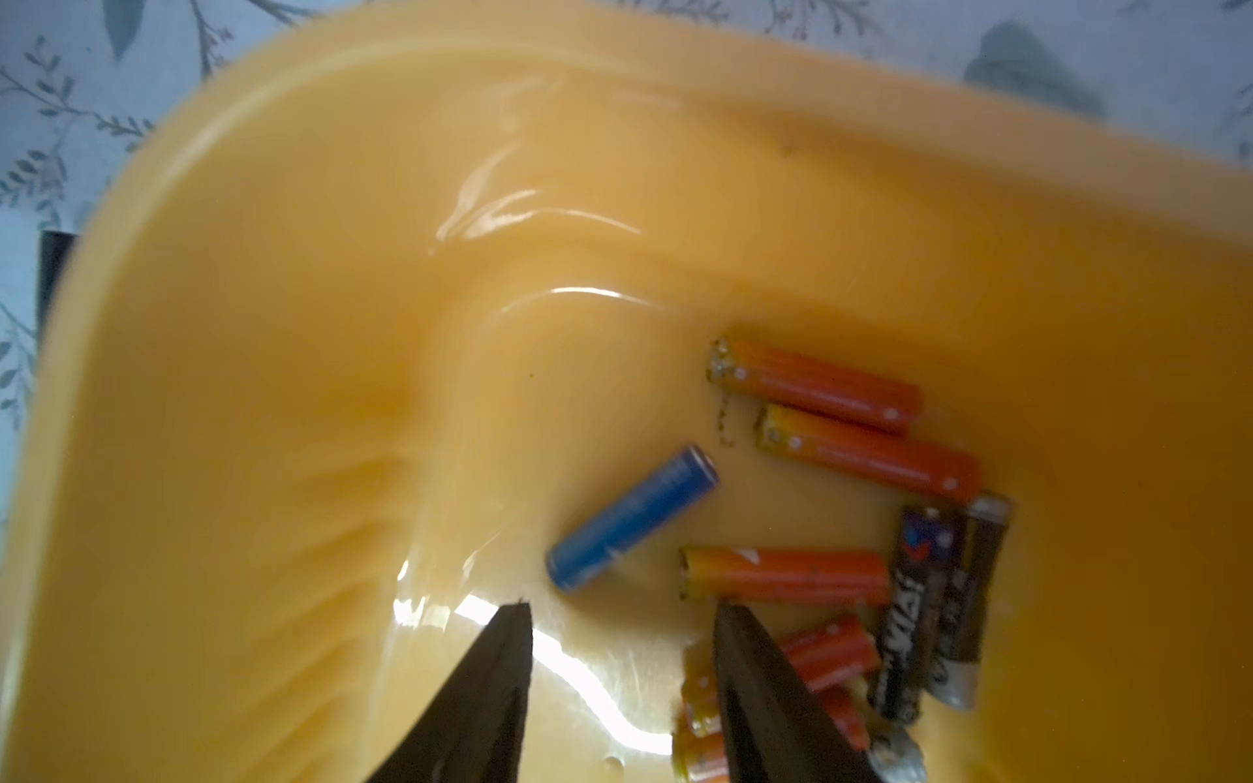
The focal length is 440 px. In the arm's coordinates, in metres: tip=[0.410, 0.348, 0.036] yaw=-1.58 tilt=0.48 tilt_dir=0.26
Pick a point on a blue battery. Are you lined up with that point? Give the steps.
Blue battery: at (676, 485)
Where the gripper would land: (630, 603)
Gap right in the image ≈ 0.011 m
Gap up in the image ≈ 0.029 m
Image right, in the arm's axes = (cos(yaw), sin(yaw)) = (cos(-1.58), sin(-1.58)) = (-0.009, -1.000)
Image up, in the arm's axes = (-sin(yaw), cos(yaw)) = (1.000, -0.009)
Move = gap right × image right + gap up × image up = 0.011 × (-0.009, -1.000) + 0.029 × (1.000, -0.009) = (0.029, -0.011) m
Goal = tip + move = (0.410, 0.348) + (0.029, -0.011) = (0.439, 0.337) m
Distance to move = √(0.029² + (-0.011)²) = 0.031 m
Lined up (within 0.02 m)? 0.031 ≥ 0.02, so no
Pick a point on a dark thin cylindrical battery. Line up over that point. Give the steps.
Dark thin cylindrical battery: at (924, 550)
Where the gripper would land: (630, 603)
Gap right in the image ≈ 0.063 m
Gap up in the image ≈ 0.018 m
Image right, in the arm's axes = (cos(yaw), sin(yaw)) = (cos(-1.58), sin(-1.58)) = (-0.009, -1.000)
Image up, in the arm's axes = (-sin(yaw), cos(yaw)) = (1.000, -0.009)
Move = gap right × image right + gap up × image up = 0.063 × (-0.009, -1.000) + 0.018 × (1.000, -0.009) = (0.017, -0.063) m
Goal = tip + move = (0.410, 0.348) + (0.017, -0.063) = (0.427, 0.285) m
Distance to move = √(0.017² + (-0.063)²) = 0.065 m
Lined up already (within 0.02 m)? 0.065 ≥ 0.02, so no
